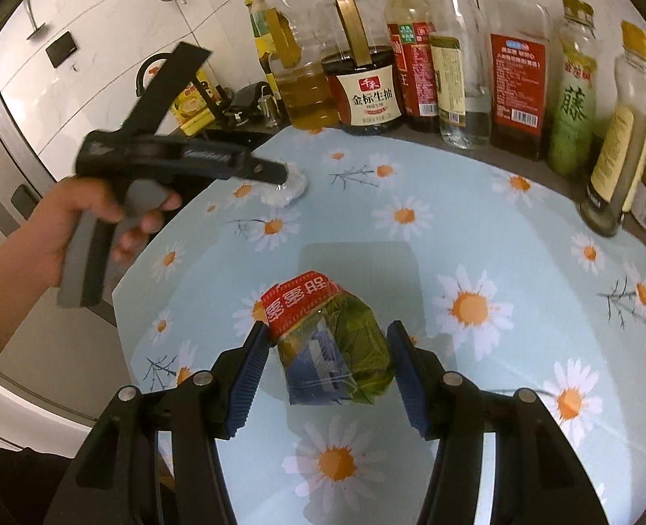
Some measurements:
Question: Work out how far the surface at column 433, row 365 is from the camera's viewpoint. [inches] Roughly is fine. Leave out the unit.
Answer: 3

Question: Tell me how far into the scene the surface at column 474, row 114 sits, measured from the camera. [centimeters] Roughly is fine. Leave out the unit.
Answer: 22

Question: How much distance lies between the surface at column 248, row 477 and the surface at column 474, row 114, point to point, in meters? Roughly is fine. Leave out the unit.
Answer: 0.38

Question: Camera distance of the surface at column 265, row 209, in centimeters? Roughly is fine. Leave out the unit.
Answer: 30

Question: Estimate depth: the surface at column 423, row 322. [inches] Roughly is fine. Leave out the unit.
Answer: 7

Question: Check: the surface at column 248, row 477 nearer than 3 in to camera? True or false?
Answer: false

